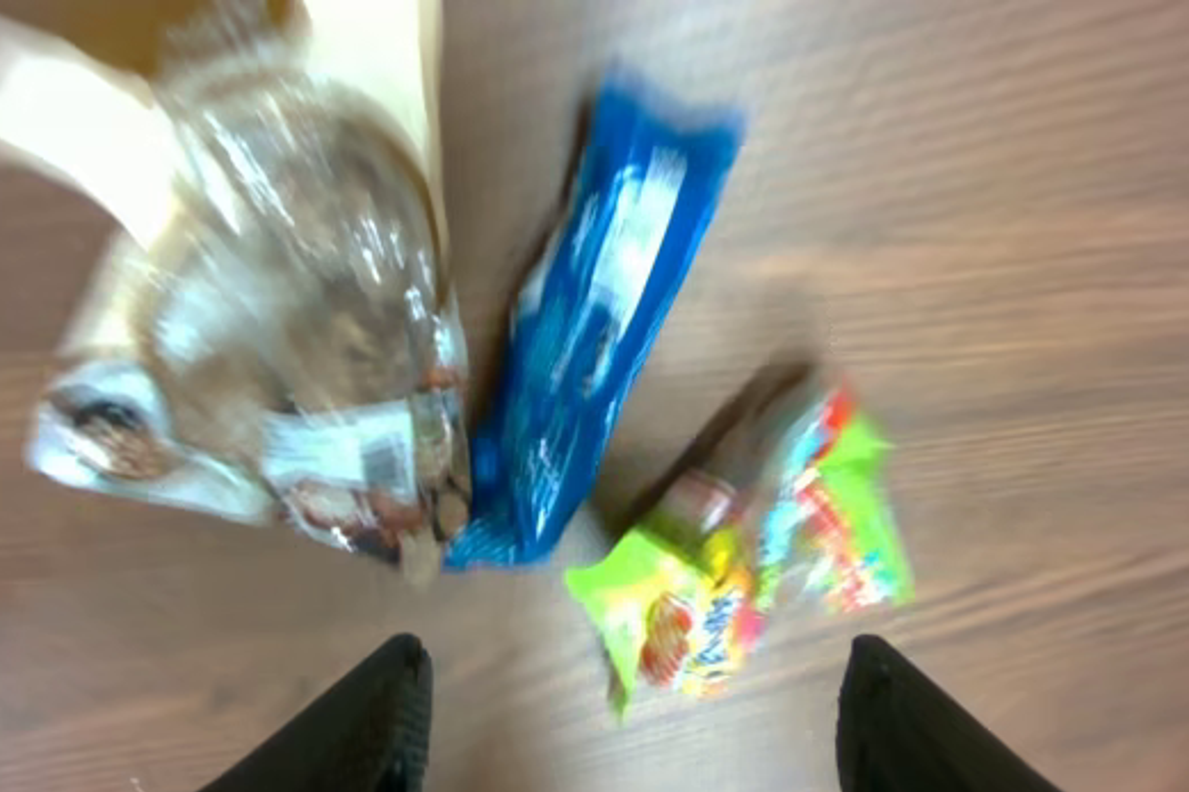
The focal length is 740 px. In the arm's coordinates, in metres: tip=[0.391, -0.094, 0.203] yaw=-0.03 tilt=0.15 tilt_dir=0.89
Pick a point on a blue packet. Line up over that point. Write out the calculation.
Blue packet: at (594, 300)
Where the gripper would land: (579, 352)
Error right in the picture ≈ 0.004 m
Error up in the picture ≈ 0.018 m
Picture right, in the arm's axes = (cos(yaw), sin(yaw)) = (cos(-0.03), sin(-0.03)) = (1.000, -0.030)
Picture up, in the arm's axes = (-sin(yaw), cos(yaw)) = (0.030, 1.000)
Move = error right · picture right + error up · picture up = 0.004 · (1.000, -0.030) + 0.018 · (0.030, 1.000) = (0.005, 0.018) m
Goal = tip + move = (0.391, -0.094) + (0.005, 0.018) = (0.396, -0.076) m
Length of the move = √(0.005² + 0.018²) = 0.019 m
Already lined up (within 0.02 m)? 0.019 < 0.02, so yes
